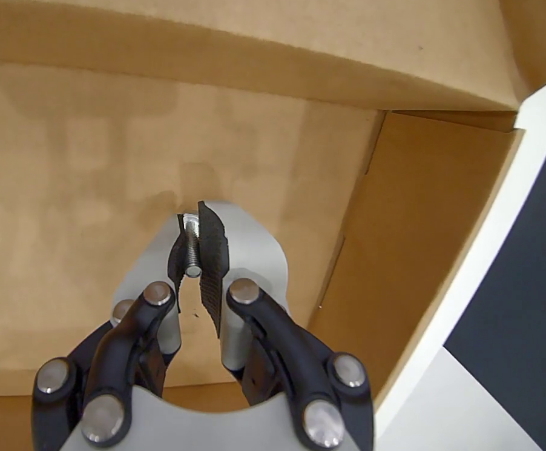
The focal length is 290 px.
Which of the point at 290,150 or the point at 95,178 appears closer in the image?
the point at 95,178

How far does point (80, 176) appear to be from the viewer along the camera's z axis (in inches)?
4.72

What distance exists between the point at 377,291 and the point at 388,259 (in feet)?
0.060

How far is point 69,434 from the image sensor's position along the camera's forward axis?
0.053 metres

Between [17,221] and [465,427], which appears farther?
[465,427]

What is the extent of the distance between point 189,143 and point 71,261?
0.088m

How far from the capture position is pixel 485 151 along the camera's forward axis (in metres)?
0.115

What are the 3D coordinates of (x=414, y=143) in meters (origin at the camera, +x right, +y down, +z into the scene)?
(0.063, -0.037, 0.143)

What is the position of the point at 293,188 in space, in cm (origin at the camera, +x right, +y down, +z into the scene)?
(0.9, -1.9, 16.1)

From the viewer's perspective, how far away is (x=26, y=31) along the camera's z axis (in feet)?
0.199

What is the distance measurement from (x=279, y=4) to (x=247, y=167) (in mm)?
85

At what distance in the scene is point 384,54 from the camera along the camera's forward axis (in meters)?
0.077

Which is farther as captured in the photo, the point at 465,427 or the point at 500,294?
the point at 465,427

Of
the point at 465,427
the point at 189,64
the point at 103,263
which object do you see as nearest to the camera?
the point at 189,64

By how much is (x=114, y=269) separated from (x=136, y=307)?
8.5cm

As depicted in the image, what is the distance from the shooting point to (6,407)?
153 mm

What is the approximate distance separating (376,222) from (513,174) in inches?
5.04

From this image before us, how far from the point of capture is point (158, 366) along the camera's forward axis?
0.080 metres

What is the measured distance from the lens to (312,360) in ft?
0.236

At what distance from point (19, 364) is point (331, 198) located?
215 mm

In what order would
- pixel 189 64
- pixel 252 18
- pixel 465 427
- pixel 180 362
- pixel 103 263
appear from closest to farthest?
1. pixel 252 18
2. pixel 189 64
3. pixel 103 263
4. pixel 180 362
5. pixel 465 427

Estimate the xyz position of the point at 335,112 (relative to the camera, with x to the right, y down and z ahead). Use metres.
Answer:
(0.029, -0.055, 0.149)

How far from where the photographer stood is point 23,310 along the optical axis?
5.46 inches
